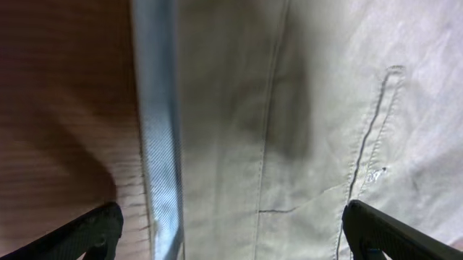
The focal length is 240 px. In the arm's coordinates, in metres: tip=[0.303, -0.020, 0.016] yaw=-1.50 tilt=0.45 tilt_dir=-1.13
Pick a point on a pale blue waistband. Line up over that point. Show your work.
Pale blue waistband: at (160, 145)
Spot straight below the gripper: (211, 186)
Gap right in the image ≈ -0.023 m
Gap up in the image ≈ 0.026 m
Image right, in the arm's axes = (cos(yaw), sin(yaw)) = (cos(-1.50), sin(-1.50)) = (0.071, -0.997)
Image up, in the arm's axes = (-sin(yaw), cos(yaw)) = (0.997, 0.071)
Move = gap right × image right + gap up × image up = -0.023 × (0.071, -0.997) + 0.026 × (0.997, 0.071) = (0.024, 0.025) m
Goal = tip + move = (0.303, -0.020) + (0.024, 0.025) = (0.327, 0.005) m
Distance to move = √(0.024² + 0.025²) = 0.035 m
Lined up before the move (within 0.02 m)? 0.035 ≥ 0.02, so no
